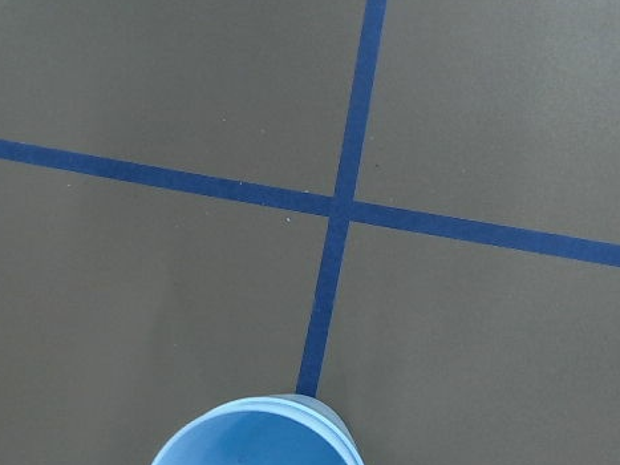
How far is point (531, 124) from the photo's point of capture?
294 millimetres

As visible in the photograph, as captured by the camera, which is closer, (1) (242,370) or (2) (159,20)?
(1) (242,370)

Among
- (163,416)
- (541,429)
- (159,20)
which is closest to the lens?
(541,429)

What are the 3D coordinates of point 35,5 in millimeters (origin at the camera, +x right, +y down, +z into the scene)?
(-148, -122, 332)

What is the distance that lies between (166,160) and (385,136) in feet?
0.364

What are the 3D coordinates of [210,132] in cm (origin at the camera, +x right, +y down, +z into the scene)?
(-5.0, -5.1, 31.2)

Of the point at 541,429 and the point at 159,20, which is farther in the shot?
the point at 159,20

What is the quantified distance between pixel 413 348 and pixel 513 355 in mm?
45

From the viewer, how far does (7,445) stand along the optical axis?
0.305 m

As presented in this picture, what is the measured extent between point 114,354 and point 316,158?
0.460 ft

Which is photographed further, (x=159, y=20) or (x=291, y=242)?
(x=159, y=20)

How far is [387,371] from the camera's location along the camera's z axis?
28.8 cm

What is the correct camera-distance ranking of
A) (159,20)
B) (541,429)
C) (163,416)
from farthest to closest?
(159,20) → (163,416) → (541,429)

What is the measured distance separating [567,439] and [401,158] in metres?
0.150

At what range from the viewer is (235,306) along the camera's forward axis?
11.80 inches

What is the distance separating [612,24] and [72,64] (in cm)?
27.0

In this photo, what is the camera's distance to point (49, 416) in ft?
0.997

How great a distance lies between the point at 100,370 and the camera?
0.304 m

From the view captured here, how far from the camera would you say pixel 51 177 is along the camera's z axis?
1.046ft

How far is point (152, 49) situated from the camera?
0.321 meters

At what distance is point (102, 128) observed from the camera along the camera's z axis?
319 mm

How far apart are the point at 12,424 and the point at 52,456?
0.027 metres

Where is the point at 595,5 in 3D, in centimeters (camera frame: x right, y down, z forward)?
(13.6, -10.8, 29.7)
